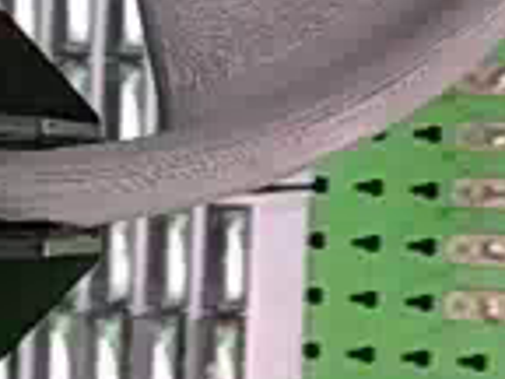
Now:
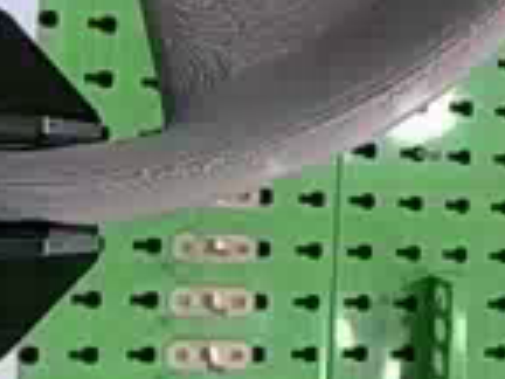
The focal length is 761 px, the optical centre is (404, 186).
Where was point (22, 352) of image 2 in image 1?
[312, 238]
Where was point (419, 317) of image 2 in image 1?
out of view
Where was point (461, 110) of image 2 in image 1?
out of view
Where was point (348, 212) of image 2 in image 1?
out of view
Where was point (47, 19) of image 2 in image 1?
out of view
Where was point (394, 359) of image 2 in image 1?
out of view
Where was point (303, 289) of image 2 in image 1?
out of view
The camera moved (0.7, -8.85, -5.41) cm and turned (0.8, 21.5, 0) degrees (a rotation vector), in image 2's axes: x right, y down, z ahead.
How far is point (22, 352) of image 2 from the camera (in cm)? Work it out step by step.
Match in image 1: (312, 238)
Lens distortion: small
Without the rotation = (312, 238) rotated by (-0.8, -21.5, 0) degrees = (-8, 256)
Shift in y = 256 - 352 = -96 px
Pixels from centre = 256 - 186 = 70 px
Depth = (focal length × move down - pixels from centre × move ahead) / shift = (761 × (-8.85) - 70 × (-5.41)) / (-96) = (-6734.85 - (-378.7)) / (-96) = -6356.15 / (-96) = 66.2 cm
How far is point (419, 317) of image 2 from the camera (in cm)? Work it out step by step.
Match in image 1: out of view, so can't triangulate
Depth by eye ≈ 72.7 cm
